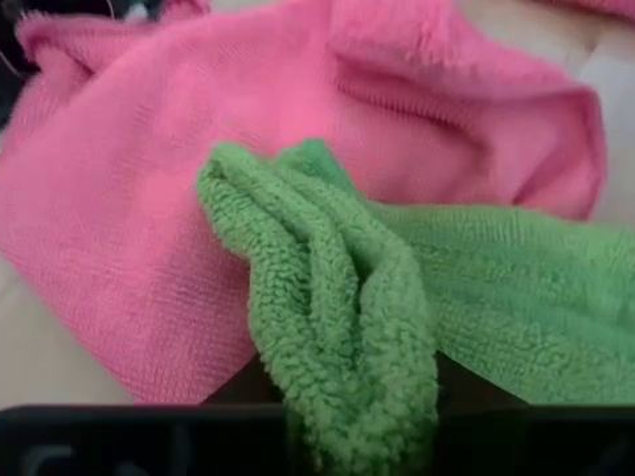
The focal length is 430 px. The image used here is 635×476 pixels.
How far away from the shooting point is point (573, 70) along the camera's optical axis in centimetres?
17.2

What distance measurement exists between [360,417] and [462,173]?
9.0 cm

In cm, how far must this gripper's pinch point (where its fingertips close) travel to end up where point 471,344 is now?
3.4

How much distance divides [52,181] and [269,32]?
8.2 centimetres

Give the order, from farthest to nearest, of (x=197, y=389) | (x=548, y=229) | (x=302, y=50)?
(x=302, y=50), (x=548, y=229), (x=197, y=389)

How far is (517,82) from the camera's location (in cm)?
13.2

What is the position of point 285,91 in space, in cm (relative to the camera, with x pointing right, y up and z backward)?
(-1.1, 4.7, -13.8)

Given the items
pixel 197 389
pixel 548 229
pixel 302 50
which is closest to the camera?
pixel 197 389

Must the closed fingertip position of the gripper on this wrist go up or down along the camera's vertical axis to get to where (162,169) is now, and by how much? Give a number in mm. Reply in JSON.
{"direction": "up", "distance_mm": 39}

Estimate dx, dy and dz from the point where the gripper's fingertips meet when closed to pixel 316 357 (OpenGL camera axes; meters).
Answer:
(-0.006, -0.002, 0.034)

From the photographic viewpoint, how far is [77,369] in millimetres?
107

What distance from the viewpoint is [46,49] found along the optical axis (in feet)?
0.440

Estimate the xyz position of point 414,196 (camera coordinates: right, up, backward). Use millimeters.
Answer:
(29, 13, -131)

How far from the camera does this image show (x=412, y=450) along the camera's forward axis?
0.063 m

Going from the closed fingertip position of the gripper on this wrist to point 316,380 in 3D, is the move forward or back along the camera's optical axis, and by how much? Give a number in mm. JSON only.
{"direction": "back", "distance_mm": 38}

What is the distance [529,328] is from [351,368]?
5.8 cm

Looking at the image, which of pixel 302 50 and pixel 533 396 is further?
pixel 302 50

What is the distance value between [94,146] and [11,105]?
0.051m

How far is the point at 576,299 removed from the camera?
0.117 meters

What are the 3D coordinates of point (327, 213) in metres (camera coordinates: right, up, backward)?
(0.002, 0.006, -0.102)

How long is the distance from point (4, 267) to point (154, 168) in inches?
2.02

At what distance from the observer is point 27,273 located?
111 mm

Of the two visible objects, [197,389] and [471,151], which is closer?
[197,389]

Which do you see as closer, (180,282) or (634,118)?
(180,282)

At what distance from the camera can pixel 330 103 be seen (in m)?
0.138

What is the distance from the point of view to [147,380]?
100mm

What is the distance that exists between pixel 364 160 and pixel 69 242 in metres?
0.087
